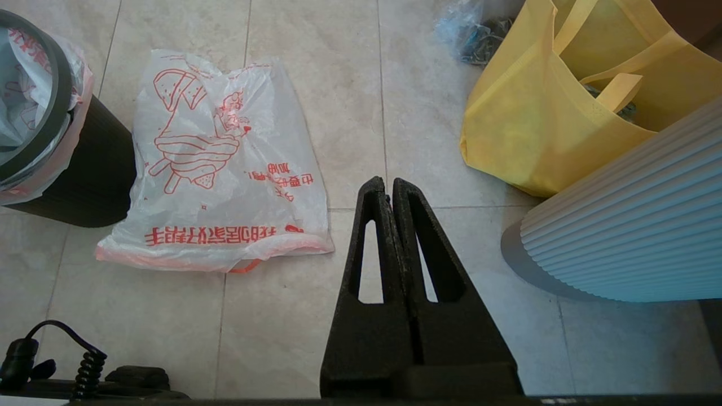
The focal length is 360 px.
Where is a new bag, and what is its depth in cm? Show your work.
Position in the image: (225, 168)
Opposite edges: (213, 271), (231, 71)
Apparent size = sqrt((231 - 213)^2 + (271 - 71)^2) = 201 px
Actual size: about 37.3 cm
Distance from the camera = focal length * actual size / apparent size = 360 * 37.3 / 201 = 66.8 cm
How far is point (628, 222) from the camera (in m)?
0.39
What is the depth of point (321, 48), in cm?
82.5
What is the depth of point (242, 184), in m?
0.63
